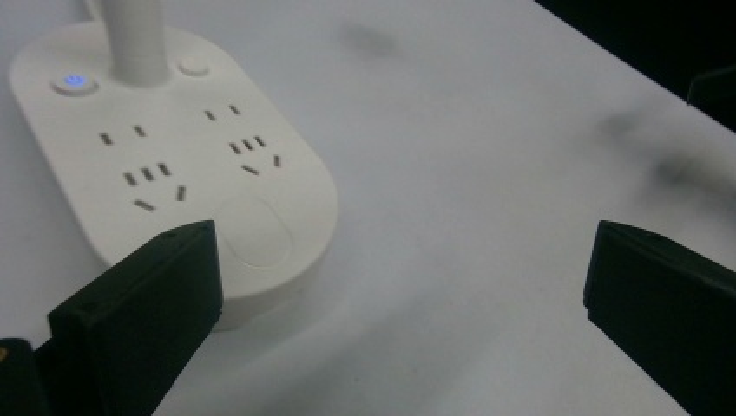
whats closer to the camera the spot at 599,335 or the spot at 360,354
spot at 360,354

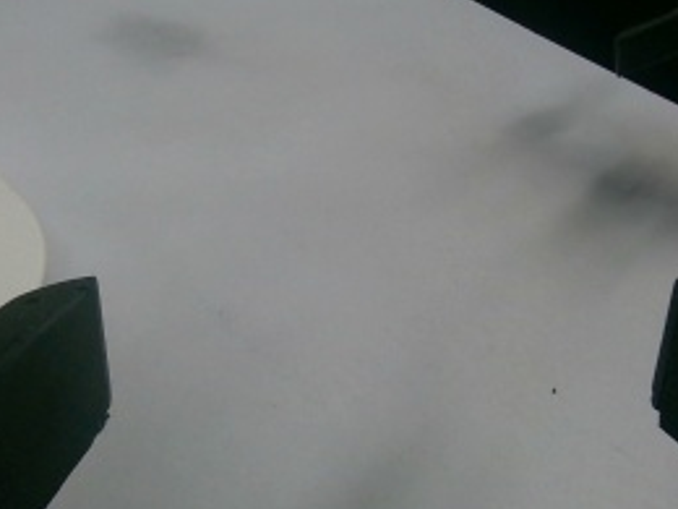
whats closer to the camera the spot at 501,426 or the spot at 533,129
spot at 501,426

